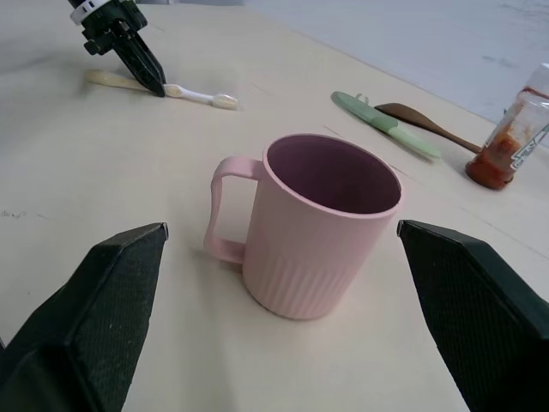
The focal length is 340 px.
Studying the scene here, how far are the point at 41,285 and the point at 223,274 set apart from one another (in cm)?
11.0

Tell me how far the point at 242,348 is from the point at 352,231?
95mm

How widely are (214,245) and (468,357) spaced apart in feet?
0.591

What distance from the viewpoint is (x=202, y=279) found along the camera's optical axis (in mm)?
227

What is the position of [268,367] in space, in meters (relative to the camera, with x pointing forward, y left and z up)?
(0.191, 0.000, -0.093)

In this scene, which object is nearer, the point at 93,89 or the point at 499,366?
the point at 499,366

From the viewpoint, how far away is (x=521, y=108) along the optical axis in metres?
0.391

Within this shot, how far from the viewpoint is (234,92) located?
480 millimetres

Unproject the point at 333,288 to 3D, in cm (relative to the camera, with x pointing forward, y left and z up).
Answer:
(20.1, -3.9, -5.0)

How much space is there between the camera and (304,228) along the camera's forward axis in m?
0.174

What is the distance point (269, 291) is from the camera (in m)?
0.212

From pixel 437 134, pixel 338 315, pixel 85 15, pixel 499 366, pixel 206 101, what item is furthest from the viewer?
pixel 437 134

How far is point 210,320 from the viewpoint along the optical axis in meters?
0.206

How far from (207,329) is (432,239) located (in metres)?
0.155

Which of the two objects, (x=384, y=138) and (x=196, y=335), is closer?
(x=196, y=335)

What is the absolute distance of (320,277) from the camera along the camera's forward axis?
0.629 feet

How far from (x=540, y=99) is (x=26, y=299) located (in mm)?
514

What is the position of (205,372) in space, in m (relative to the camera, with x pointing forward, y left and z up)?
(0.182, 0.034, -0.090)

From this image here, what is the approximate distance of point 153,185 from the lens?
290 mm

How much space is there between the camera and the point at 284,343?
0.669ft

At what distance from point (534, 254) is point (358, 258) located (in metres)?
0.264

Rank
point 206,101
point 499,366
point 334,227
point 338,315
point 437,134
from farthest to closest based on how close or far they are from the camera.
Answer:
1. point 437,134
2. point 206,101
3. point 338,315
4. point 334,227
5. point 499,366

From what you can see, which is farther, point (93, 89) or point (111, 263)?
point (93, 89)
